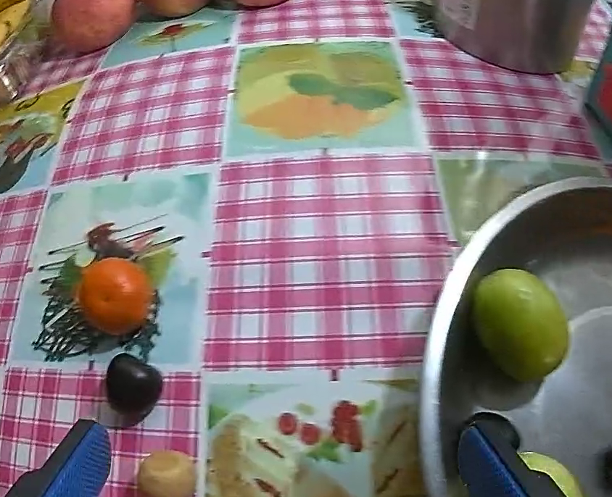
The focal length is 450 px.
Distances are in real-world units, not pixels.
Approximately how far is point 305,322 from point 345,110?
0.141 meters

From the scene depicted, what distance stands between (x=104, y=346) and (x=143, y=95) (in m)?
0.187

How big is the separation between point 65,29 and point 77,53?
43 millimetres

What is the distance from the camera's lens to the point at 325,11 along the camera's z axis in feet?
1.129

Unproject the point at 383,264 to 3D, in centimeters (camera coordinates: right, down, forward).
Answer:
(3.9, 0.7, 21.8)

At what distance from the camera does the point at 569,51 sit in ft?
0.907

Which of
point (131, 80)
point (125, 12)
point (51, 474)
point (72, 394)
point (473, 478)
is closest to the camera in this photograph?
point (51, 474)

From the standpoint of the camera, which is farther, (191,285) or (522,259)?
(191,285)

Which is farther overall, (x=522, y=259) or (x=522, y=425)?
(x=522, y=259)

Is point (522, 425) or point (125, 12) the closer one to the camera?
point (522, 425)

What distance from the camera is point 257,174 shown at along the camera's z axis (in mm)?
254

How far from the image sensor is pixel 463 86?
280 mm

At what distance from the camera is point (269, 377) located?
19.5 centimetres

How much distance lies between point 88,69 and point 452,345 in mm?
362

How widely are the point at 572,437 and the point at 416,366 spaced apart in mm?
86

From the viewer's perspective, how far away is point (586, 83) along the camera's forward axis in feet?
0.938

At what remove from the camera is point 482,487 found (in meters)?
0.090

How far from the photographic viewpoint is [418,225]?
228 mm

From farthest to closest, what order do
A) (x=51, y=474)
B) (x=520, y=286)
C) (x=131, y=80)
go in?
(x=131, y=80), (x=520, y=286), (x=51, y=474)

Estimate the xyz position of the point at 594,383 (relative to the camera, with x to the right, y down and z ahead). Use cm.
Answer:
(14.4, 6.2, 17.9)

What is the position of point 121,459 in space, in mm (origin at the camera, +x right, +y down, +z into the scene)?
(-87, 98, 179)

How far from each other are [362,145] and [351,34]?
0.124 metres

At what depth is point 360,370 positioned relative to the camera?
0.635 feet
